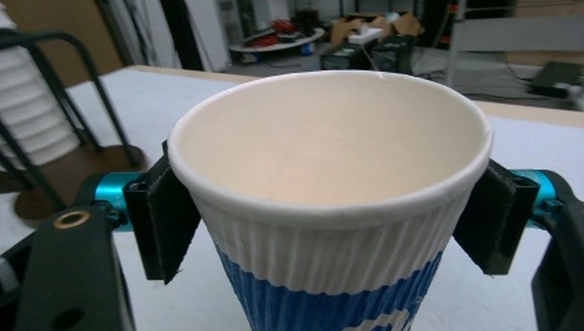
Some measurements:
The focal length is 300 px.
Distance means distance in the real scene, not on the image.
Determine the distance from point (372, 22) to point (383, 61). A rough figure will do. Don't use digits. Ninety-one centimetres.
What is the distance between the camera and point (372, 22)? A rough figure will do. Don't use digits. Two hundred twenty-six centimetres.
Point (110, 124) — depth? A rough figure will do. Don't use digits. Thirty-nine centimetres.
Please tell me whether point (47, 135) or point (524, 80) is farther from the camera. Point (524, 80).
